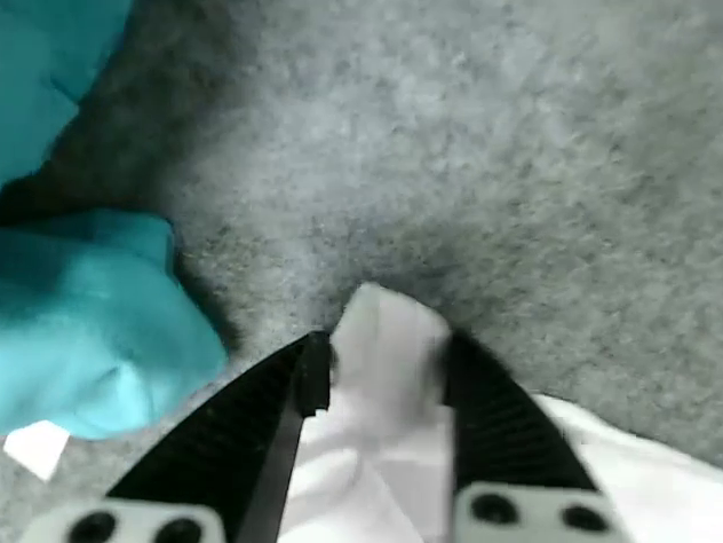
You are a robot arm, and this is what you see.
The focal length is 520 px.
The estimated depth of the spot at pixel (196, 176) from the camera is 10.1 cm.
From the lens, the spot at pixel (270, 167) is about 10.1 cm away.
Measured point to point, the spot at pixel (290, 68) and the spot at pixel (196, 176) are 2.8 cm apart.
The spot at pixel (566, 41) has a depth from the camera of 9.3 cm.
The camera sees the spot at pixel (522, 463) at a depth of 8.7 cm.
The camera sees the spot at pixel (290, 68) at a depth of 9.3 cm.
